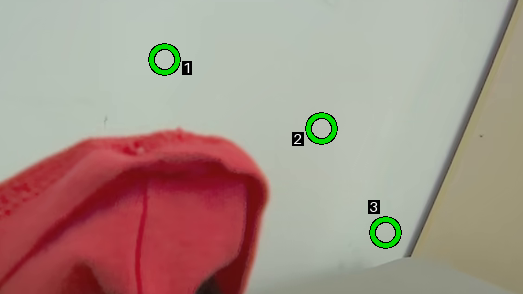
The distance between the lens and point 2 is 97.9 centimetres.
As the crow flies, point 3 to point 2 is 57.0 centimetres.
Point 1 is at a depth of 62.9 centimetres.
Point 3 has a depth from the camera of 140.6 centimetres.
